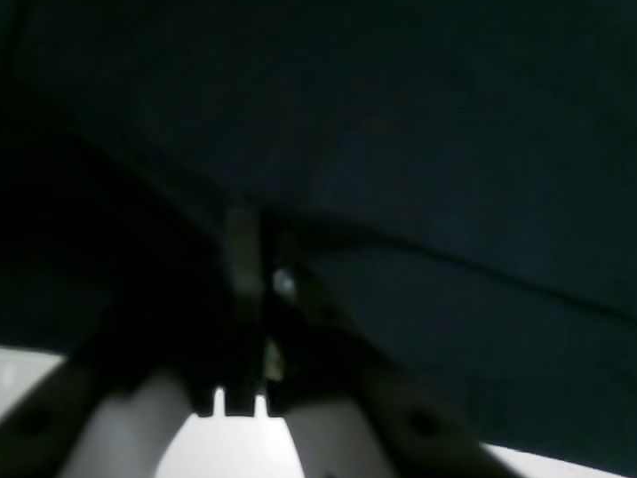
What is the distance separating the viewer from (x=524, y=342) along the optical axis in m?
0.23

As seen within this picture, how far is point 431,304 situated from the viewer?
0.680 ft

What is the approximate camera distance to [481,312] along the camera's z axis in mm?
220

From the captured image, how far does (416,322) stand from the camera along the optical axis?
0.20m

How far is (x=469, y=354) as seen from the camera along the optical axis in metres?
0.22

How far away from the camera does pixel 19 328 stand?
125mm

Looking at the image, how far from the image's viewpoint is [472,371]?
21.7 centimetres
